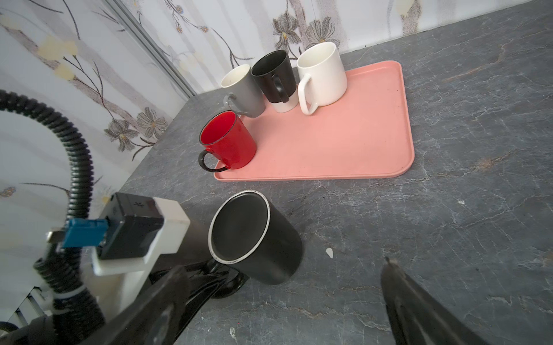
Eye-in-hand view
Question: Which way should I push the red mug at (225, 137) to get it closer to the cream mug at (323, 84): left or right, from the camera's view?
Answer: right

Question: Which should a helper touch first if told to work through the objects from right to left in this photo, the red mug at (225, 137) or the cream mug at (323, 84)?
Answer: the cream mug

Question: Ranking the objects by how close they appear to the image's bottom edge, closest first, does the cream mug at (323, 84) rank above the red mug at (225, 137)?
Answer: no

